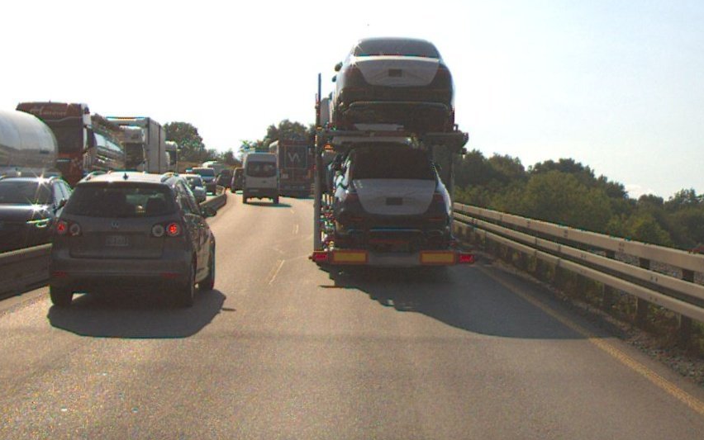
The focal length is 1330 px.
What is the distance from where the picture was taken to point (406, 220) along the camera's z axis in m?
22.0

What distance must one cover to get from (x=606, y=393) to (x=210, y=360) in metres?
3.55

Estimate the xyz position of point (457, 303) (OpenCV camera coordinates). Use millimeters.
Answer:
(1367, 1039, 17358)

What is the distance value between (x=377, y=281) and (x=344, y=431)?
12.6 meters

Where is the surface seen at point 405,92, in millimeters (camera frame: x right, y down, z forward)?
(800, -1823, 20009)

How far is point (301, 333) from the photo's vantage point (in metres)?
13.9

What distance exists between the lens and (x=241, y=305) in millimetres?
16899

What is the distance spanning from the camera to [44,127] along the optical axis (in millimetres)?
39547

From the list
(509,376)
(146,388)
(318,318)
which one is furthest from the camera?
(318,318)

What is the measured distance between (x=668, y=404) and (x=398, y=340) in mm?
4250

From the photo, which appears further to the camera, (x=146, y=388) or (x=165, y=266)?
(x=165, y=266)

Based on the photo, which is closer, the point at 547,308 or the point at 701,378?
the point at 701,378

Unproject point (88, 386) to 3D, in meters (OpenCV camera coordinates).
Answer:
(-1.99, 1.20, 10.23)

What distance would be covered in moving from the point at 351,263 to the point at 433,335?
21.7 feet

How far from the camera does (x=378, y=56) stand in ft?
66.5

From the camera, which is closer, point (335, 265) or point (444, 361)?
point (444, 361)

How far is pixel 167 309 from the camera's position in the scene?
16095mm

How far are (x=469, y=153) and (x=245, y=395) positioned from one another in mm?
12673

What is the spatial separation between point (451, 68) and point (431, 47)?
17.7 inches

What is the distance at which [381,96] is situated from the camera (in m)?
20.2

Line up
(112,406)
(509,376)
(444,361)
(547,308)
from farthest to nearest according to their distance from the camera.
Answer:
(547,308) > (444,361) > (509,376) > (112,406)

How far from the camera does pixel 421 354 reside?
40.3ft

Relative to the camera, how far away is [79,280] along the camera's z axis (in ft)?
50.0
